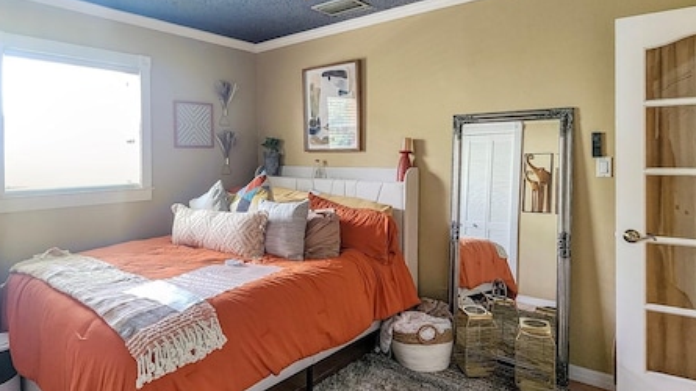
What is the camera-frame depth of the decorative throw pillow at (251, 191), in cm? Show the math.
Opposite edges: (229, 208), (267, 184)
Actual span across the line of sight ≈ 35.0 cm
Span in pixels = √((267 − 229)² + (208 − 184)²) = 45 px
Focal length ≈ 450 px
Distance from the camera = focal length × actual span ÷ span in pixels = 450 × 35.0 ÷ 45 = 350.0 cm
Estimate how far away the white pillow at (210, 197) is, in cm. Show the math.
Opposite edges: (188, 202), (229, 202)
Actual span across the line of sight ≈ 32.7 cm
Span in pixels = 229 − 188 = 41 px
Distance from the camera = focal length × actual span ÷ span in pixels = 450 × 32.7 ÷ 41 = 358.9 cm
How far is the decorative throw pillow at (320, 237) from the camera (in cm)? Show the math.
Opposite edges: (322, 209), (322, 259)
Actual span across the line of sight ≈ 32.9 cm
Span in pixels = 259 − 209 = 50 px
Distance from the camera = focal length × actual span ÷ span in pixels = 450 × 32.9 ÷ 50 = 296.1 cm
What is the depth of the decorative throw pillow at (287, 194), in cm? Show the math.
Opposite edges: (270, 193), (308, 199)
Actual span across the line of sight ≈ 30.9 cm
Span in pixels = √((308 − 270)² + (199 − 193)²) = 38 px
Distance from the camera = focal length × actual span ÷ span in pixels = 450 × 30.9 ÷ 38 = 365.9 cm
